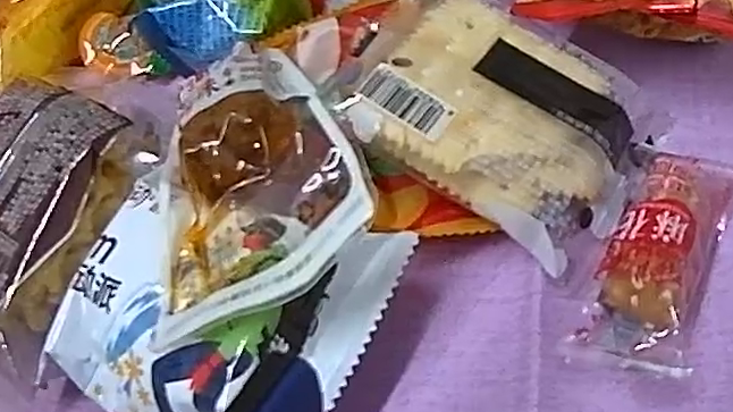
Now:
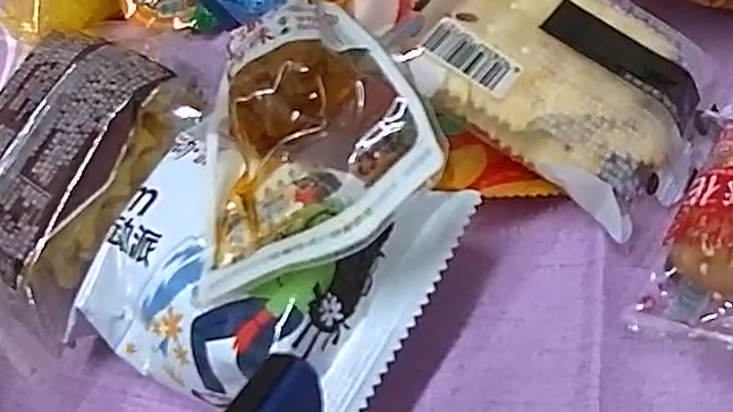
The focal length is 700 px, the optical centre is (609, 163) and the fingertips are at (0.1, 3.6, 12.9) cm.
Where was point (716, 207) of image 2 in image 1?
[644, 240]
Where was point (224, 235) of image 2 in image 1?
[178, 281]
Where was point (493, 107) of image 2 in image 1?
[428, 150]
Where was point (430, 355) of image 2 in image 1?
[377, 390]
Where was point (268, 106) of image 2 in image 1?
[215, 156]
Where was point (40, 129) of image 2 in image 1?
[6, 179]
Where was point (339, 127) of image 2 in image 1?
[282, 175]
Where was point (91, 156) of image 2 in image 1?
[54, 204]
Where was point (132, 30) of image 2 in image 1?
[91, 76]
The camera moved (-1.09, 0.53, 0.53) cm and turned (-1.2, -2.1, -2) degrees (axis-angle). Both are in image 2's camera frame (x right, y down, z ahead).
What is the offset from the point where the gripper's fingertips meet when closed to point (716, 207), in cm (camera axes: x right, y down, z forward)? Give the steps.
Same point in image 1: (644, 240)
Lens distortion: small
Without the rotation = (644, 240) rotated by (1.2, 2.1, 2) degrees = (667, 227)
Parallax in x = 667 − 716 = -49 px
Pixels from centre = 667 − 609 = 58 px
Depth = (focal length × move right − pixels from centre × move ahead) / parallax = (700 × (-1.09) − 58 × 0.53) / (-49) = (-763 − 30.74) / (-49) = -793.74 / (-49) = 16.2 cm
Right of the camera = (x − centre x) × depth / focal length = (716 − 609) × 16.2 / 700 = 2.5 cm
Down from the camera = (y − centre y) × depth / focal length = (207 − 163) × 16.2 / 700 = 1.0 cm
From the fingertips = (right, down, depth) − fingertips = (2.5, 1.0, 16.2) − (0.1, 3.6, 12.9) = (2.4, -2.6, 3.3) cm
Between the fingers? no
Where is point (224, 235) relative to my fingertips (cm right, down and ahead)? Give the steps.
Same point in image 1: (178, 281)
Lens distortion: too large to triangulate
Depth ≈ 13.8 cm
Right of the camera ≈ -8.6 cm
Down from the camera ≈ 1.6 cm
From the fingertips = (right, down, depth) − fingertips = (-8.6, 1.6, 13.8) − (0.1, 3.6, 12.9) = (-8.7, -2.0, 0.9) cm
Between the fingers? no
